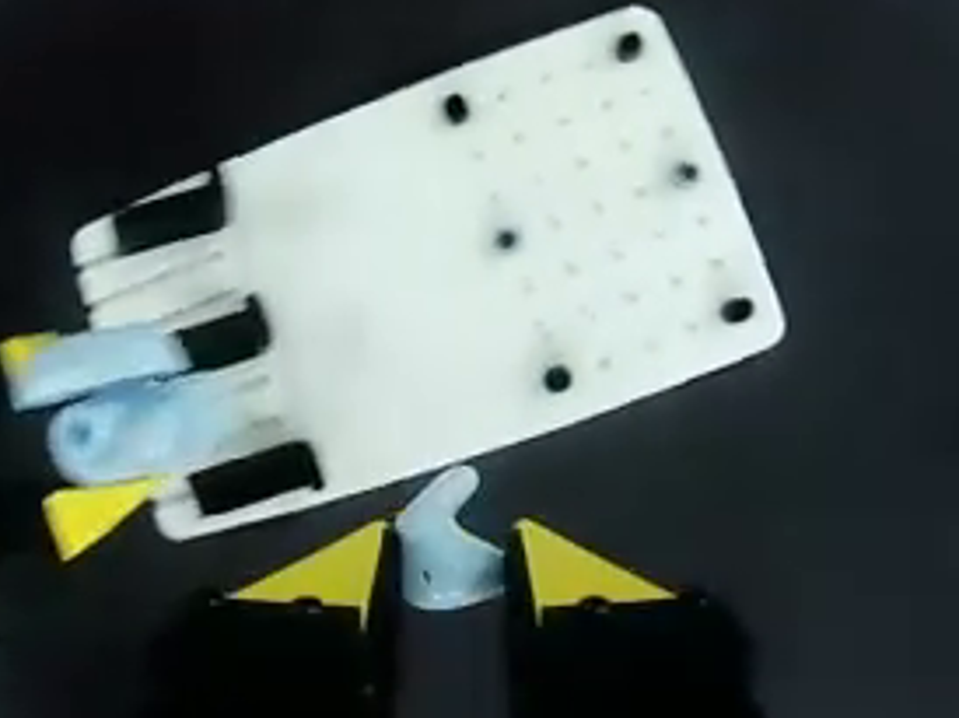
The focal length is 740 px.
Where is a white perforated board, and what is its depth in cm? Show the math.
Location: (435, 264)
Endpoints: (357, 109), (483, 451)
Span in the image = √((483 - 357)² + (451 - 109)²) = 364 px
True span ≈ 15.8 cm
Distance from the camera = focal length × true span / span in the image = 740 × 15.8 / 364 = 32.1 cm
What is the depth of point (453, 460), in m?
0.305
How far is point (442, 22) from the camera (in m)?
0.327
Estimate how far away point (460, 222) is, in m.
0.312
